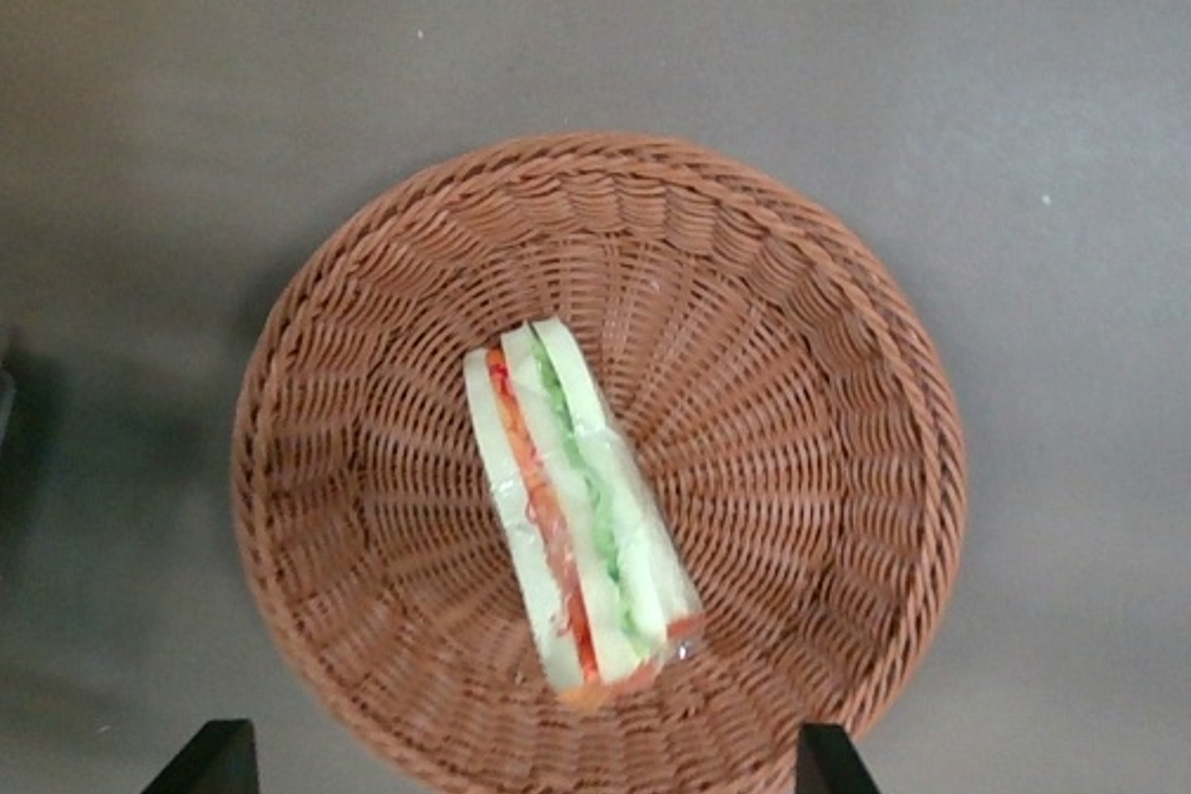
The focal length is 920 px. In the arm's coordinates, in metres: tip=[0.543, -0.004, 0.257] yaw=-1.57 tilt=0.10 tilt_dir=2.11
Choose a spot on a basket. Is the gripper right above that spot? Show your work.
Basket: at (762, 358)
Where the gripper would land: (605, 486)
Gap right in the picture ≈ 0.060 m
Gap up in the picture ≈ 0.037 m
Picture right, in the arm's axes = (cos(yaw), sin(yaw)) = (cos(-1.57), sin(-1.57)) = (0.001, -1.000)
Picture up, in the arm's axes = (-sin(yaw), cos(yaw)) = (1.000, 0.001)
Move = gap right * picture right + gap up * picture up = 0.060 * (0.001, -1.000) + 0.037 * (1.000, 0.001) = (0.037, -0.060) m
Target = tip + move = (0.543, -0.004) + (0.037, -0.060) = (0.580, -0.064) m
Distance to move = sqrt(0.037^2 + (-0.060)^2) = 0.070 m
Lined up (within 0.02 m)? 0.070 >= 0.02, so no
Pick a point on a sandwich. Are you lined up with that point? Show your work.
Sandwich: at (608, 594)
Where the gripper would land: (605, 486)
Gap right in the picture ≈ 0.003 m
Gap up in the picture ≈ -0.030 m
Picture right, in the arm's axes = (cos(yaw), sin(yaw)) = (cos(-1.57), sin(-1.57)) = (0.001, -1.000)
Picture up, in the arm's axes = (-sin(yaw), cos(yaw)) = (1.000, 0.001)
Move = gap right * picture right + gap up * picture up = 0.003 * (0.001, -1.000) + (-0.030) * (1.000, 0.001) = (-0.030, -0.003) m
Target = tip + move = (0.543, -0.004) + (-0.030, -0.003) = (0.513, -0.007) m
Distance to move = sqrt((-0.030)^2 + (-0.003)^2) = 0.030 m
Lined up (within 0.02 m)? 0.030 >= 0.02, so no
